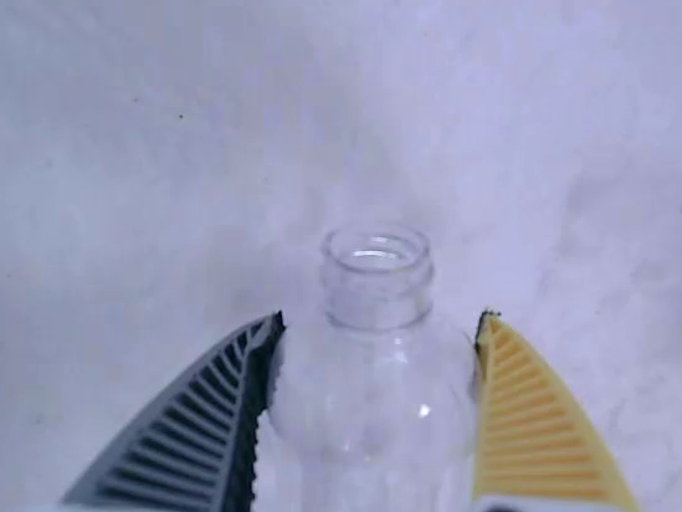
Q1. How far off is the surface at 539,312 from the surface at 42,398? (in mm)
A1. 152 mm

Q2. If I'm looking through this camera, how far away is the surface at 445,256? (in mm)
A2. 167 mm

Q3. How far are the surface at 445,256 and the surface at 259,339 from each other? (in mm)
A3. 73 mm

